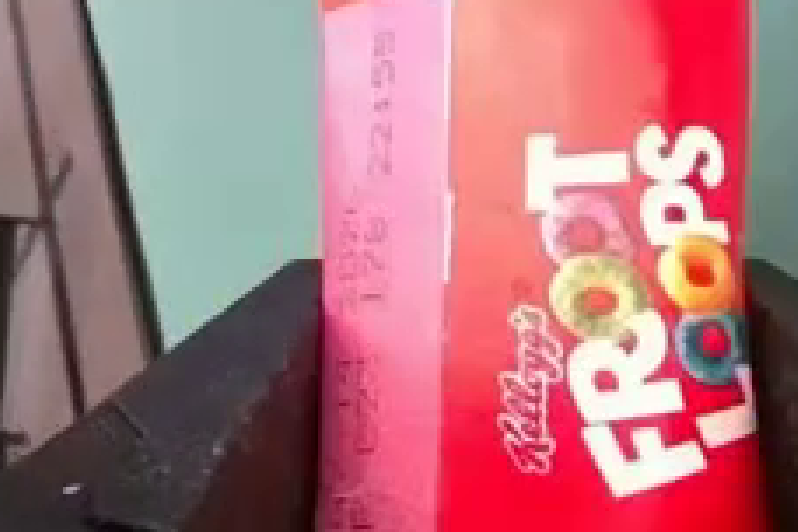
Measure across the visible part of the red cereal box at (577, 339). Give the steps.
Physical span ≈ 3.3 cm
Edge pixels: (327, 339), (743, 339)
Span in pixels = 743 - 327 = 416 px
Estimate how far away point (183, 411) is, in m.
0.07
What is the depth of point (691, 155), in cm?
9.2
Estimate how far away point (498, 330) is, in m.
0.09
